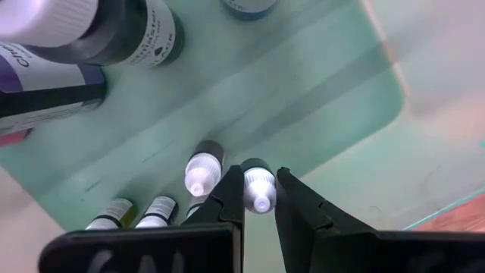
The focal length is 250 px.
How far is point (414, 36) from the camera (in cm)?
13.8
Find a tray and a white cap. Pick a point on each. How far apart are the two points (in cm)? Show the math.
Tray: pixel (304, 90), depth ≈ 14.5 cm
White cap: pixel (258, 189), depth ≈ 8.9 cm
Gap in the image plane ≈ 5.5 cm
Depth gap = 14.5 - 8.9 = 5.6 cm
Total distance = √(gap in the image plane² + depth gap²) = √(5.5² + 5.6²) = 7.8 cm
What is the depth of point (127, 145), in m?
0.151
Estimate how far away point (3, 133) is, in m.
0.087
